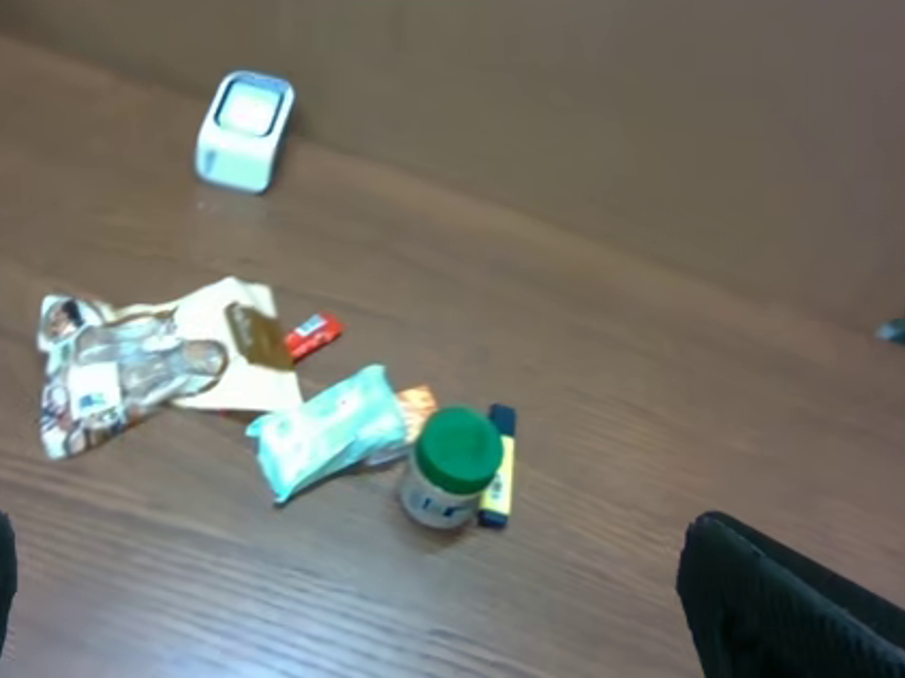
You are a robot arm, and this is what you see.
Can u tell how long the teal packet is
Roughly 12.7 cm.
Give me the width of the teal packet, please.
Close to 6.3 cm.
Depth of the teal packet from the viewer?
The teal packet sits about 57.7 cm away.
